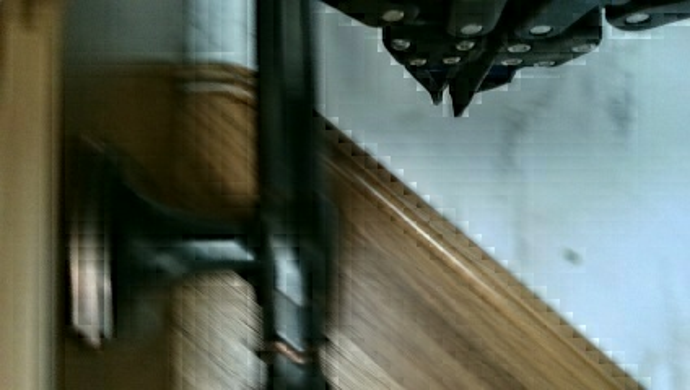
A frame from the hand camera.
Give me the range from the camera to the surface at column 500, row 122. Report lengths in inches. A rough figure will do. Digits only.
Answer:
9
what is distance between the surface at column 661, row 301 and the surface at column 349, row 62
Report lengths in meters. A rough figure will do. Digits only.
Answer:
0.17
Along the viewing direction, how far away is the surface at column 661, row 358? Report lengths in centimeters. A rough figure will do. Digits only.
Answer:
22
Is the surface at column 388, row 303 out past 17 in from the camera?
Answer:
No.
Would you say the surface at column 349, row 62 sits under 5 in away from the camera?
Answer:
No.
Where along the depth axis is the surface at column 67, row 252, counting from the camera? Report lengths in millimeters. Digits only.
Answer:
124
